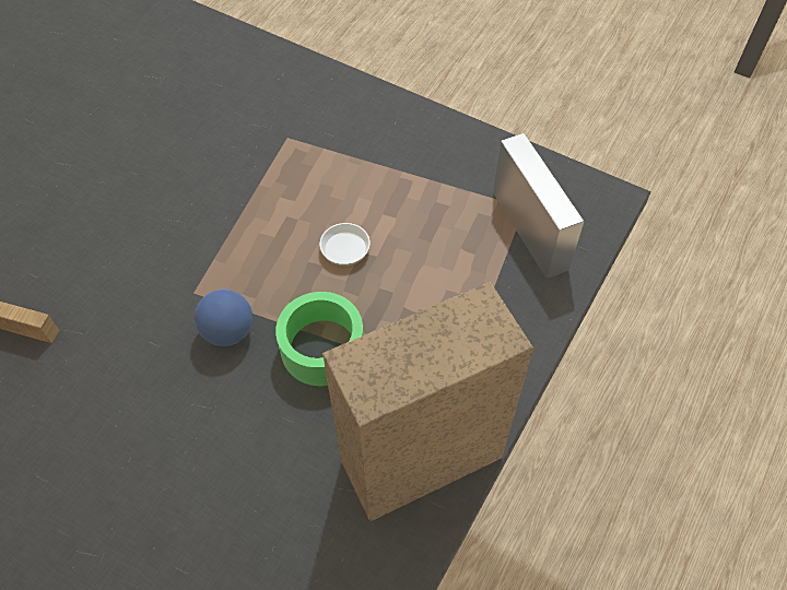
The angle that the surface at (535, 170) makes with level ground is 0°.
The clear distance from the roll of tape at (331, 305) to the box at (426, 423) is 8.9 centimeters.
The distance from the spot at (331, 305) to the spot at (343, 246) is 11.5 centimeters.
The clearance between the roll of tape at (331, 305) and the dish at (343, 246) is 6.3 centimeters.
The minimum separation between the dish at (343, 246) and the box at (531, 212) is 18.2 centimeters.
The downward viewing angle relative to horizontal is 58°.
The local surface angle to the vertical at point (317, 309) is 0°.
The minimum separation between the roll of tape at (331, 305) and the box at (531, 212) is 24.1 centimeters.
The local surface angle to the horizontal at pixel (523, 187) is 90°.
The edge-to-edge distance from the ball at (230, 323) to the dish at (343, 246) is 11.7 centimeters.
